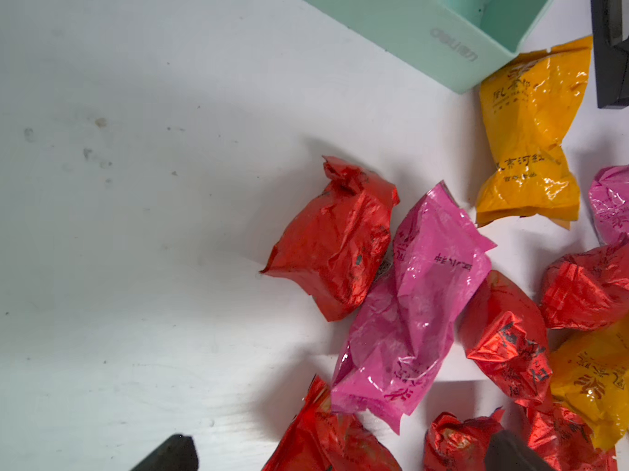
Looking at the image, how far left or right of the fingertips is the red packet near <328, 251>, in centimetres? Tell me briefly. Something like 0.8 cm left.
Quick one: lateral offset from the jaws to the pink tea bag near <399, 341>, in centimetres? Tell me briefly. My estimate is 2.7 cm right.
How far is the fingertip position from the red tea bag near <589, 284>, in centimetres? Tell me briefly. Estimated at 19.5 cm.
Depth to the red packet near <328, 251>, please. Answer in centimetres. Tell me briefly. The camera is 14.9 cm from the red packet near <328, 251>.
